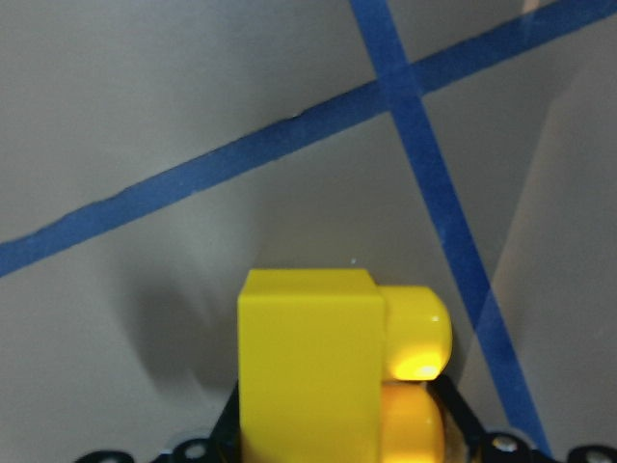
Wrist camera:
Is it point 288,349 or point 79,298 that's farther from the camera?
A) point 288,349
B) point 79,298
B)
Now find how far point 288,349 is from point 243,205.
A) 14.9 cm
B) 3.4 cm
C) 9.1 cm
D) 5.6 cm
D)
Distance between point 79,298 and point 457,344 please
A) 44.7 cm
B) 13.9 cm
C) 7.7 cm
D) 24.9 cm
B)
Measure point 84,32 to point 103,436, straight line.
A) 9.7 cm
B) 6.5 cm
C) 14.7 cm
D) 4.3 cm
C)
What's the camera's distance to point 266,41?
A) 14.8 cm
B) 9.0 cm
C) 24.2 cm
A)
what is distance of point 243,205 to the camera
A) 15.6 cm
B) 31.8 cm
A)
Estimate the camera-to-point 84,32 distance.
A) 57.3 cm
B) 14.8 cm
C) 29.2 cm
B)
